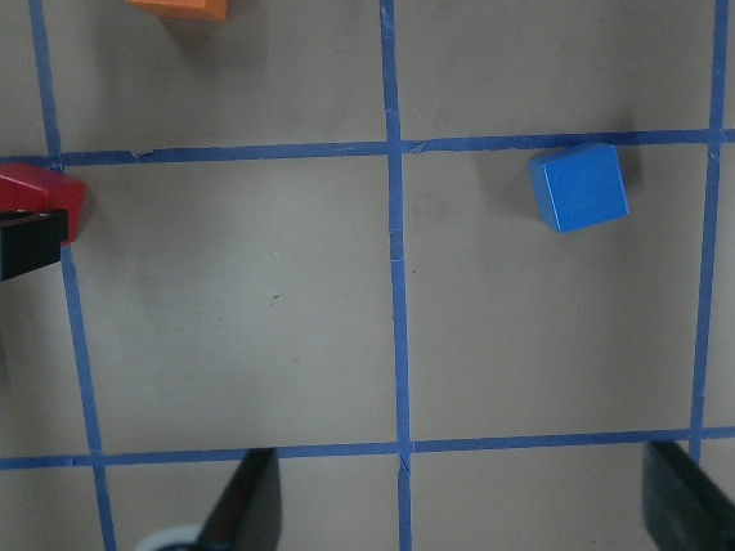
> Compute the displacement from the fingertips to the red block at x=31, y=189 in the end-effector frame. (Unit: meters) Return JSON. Count left and up and forward as positive.
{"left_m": 0.26, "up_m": 0.07, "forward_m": 0.24}
